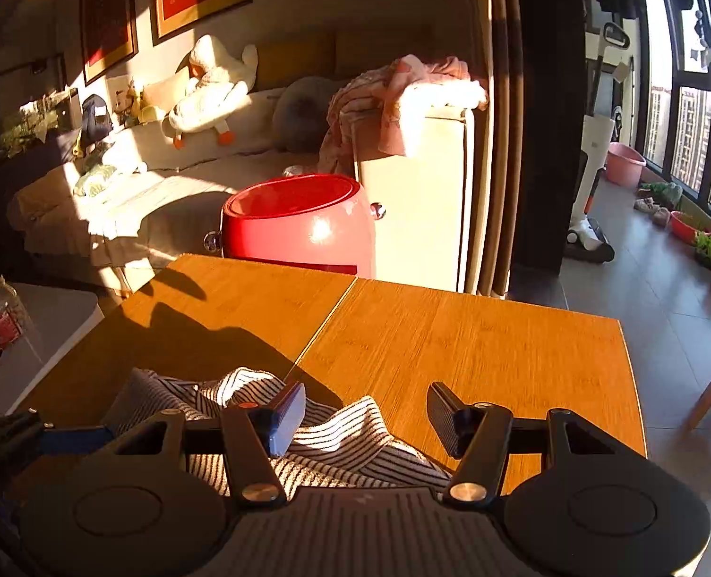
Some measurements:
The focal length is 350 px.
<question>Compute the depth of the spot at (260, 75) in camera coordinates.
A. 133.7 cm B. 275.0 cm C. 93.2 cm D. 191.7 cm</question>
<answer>A</answer>
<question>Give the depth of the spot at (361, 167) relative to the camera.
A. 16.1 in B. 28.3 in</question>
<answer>B</answer>
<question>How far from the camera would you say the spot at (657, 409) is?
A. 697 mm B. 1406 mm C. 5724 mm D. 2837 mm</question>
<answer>A</answer>
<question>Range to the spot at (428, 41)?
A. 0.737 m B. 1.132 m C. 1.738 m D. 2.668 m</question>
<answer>B</answer>
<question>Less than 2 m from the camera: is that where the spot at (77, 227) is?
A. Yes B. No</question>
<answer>A</answer>
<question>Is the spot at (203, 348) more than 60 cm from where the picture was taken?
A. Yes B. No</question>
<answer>B</answer>
